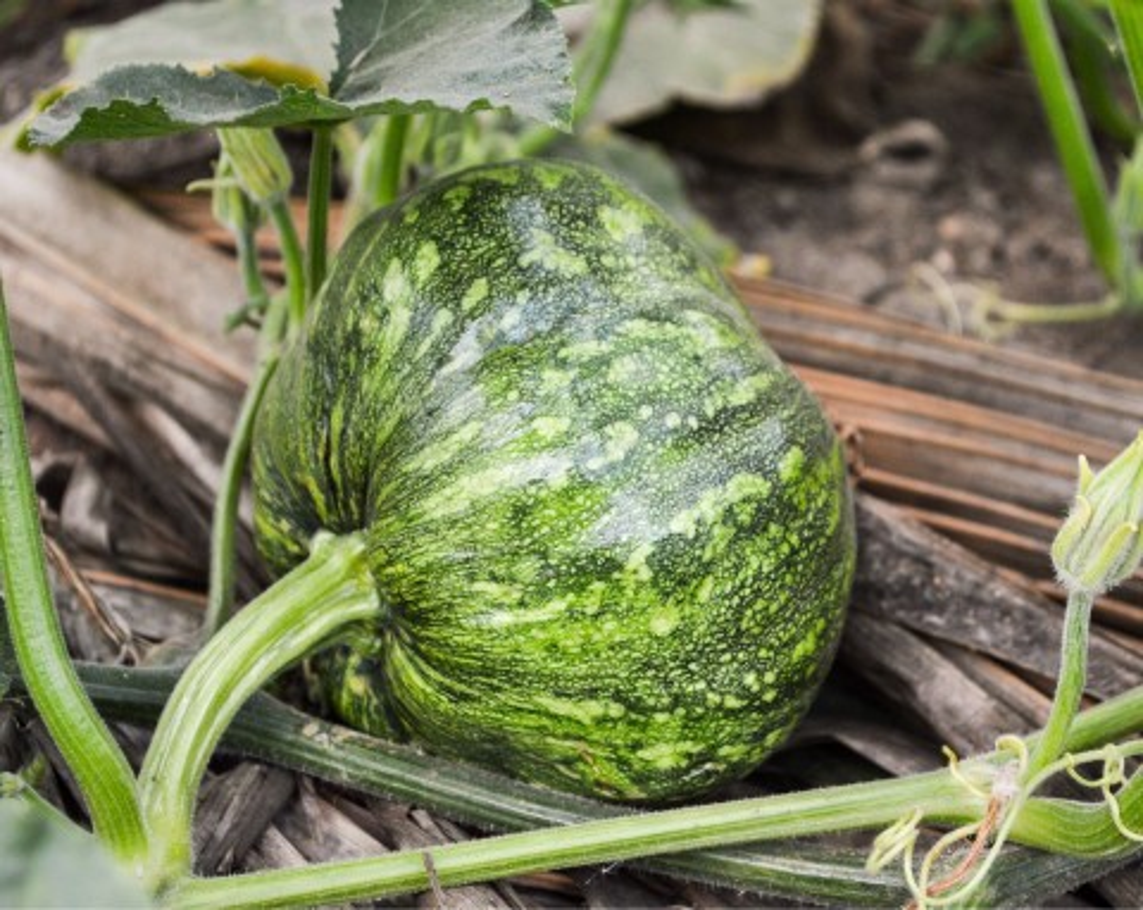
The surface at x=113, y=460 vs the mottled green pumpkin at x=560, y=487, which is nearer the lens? the mottled green pumpkin at x=560, y=487
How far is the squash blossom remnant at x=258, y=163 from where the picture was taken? 0.757 m
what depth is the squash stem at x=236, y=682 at 0.679 m
